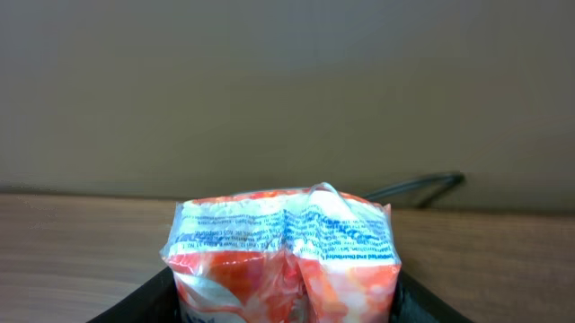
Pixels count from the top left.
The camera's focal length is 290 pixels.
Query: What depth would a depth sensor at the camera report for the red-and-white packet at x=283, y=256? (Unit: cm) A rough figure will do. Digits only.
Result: 7
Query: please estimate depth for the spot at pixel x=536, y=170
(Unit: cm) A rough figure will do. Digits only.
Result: 22
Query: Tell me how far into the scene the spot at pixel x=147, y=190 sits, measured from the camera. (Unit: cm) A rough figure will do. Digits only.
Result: 37
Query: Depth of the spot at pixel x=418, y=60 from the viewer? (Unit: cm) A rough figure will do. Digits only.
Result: 19
